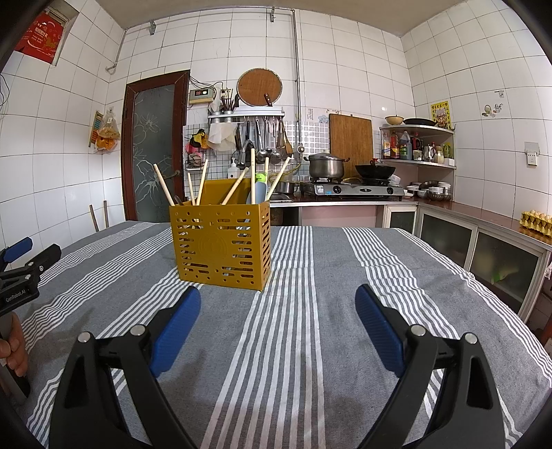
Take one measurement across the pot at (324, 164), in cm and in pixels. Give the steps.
Real span ≈ 17.1 cm
Opposite edges: (325, 178), (327, 152)
Span in pixels = √((327 - 325)² + (178 - 152)²) = 26 px
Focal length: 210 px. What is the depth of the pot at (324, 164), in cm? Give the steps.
Depth = focal length · real span / span in pixels = 210 · 17.1 / 26 = 138.1 cm
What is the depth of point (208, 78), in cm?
139.3
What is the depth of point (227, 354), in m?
0.183
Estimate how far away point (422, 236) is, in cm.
127.6
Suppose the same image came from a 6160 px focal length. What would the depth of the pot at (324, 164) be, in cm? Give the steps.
Depth = focal length · real span / span in pixels = 6160 · 17.1 / 26 = 4051.4 cm
